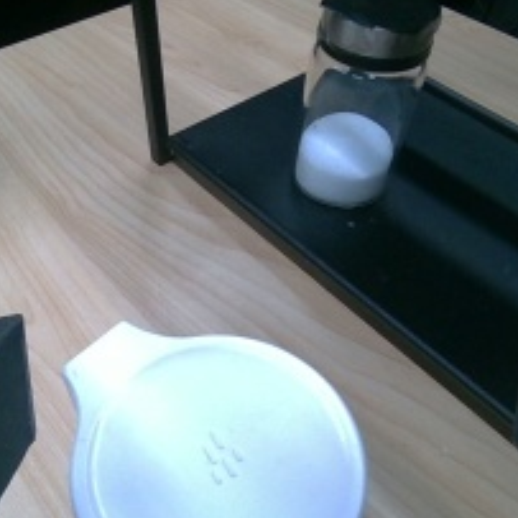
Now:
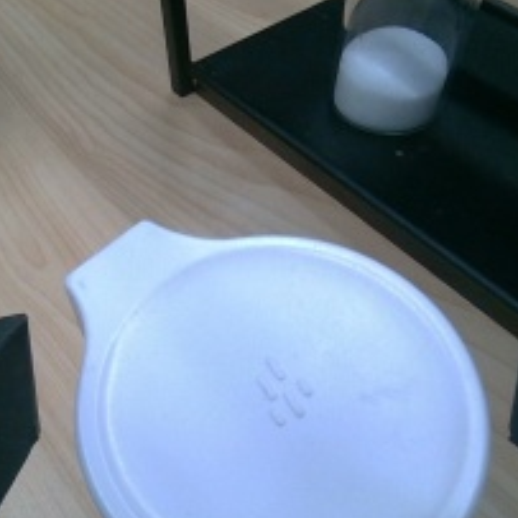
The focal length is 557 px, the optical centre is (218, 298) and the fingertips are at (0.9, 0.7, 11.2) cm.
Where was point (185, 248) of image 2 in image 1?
[154, 345]
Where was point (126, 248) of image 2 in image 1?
[109, 343]
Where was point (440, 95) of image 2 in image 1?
[386, 173]
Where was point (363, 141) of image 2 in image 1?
[320, 212]
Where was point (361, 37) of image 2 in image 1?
[318, 120]
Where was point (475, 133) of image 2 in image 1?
[418, 206]
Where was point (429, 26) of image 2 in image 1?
[377, 111]
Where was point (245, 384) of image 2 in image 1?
[195, 451]
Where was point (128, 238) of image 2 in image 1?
[110, 336]
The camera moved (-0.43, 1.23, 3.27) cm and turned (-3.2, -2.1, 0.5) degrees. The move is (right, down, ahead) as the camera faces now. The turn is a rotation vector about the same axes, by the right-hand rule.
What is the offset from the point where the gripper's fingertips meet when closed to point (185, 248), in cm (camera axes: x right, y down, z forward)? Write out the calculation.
Match in image 1: (154, 345)
Lens distortion: small
With the camera's turn undone = (154, 345) rotated by (3.2, 2.1, -0.5) degrees = (175, 314)
Parallax in y = 314 − 248 = 66 px
Pixels from centre = 314 − 298 = 16 px
Depth = (focal length × move down − pixels from centre × move ahead) / parallax = (557 × 1.23 − 16 × 3.27) / 66 = (685.11 − 52.32) / 66 = 632.79 / 66 = 9.6 cm
Right of the camera = (x − centre x) × depth / focal length = (185 − 218) × 9.6 / 557 = -0.6 cm
Down from the camera = (y − centre y) × depth / focal length = (248 − 298) × 9.6 / 557 = -0.9 cm
From the fingertips = (right, down, depth) − fingertips = (-0.6, -0.9, 9.6) − (0.9, 0.7, 11.2) = (-1.5, -1.6, -1.6) cm
Is that point where the fingertips would close? no
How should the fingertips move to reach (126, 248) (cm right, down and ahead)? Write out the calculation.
Match in image 1: (109, 343)
Lens distortion: small
With the camera's turn undone = (109, 343) rotated by (3.2, 2.1, -0.5) degrees = (131, 312)
Parallax in y = 312 − 248 = 64 px
Pixels from centre = 312 − 298 = 14 px
Depth = (focal length × move down − pixels from centre × move ahead) / parallax = (557 × 1.23 − 14 × 3.27) / 64 = (685.11 − 45.78) / 64 = 639.33 / 64 = 10.0 cm
Right of the camera = (x − centre x) × depth / focal length = (126 − 218) × 10.0 / 557 = -1.7 cm
Down from the camera = (y − centre y) × depth / focal length = (248 − 298) × 10.0 / 557 = -0.9 cm
From the fingertips = (right, down, depth) − fingertips = (-1.7, -0.9, 10.0) − (0.9, 0.7, 11.2) = (-2.6, -1.6, -1.2) cm
Is that point where the fingertips would close? no
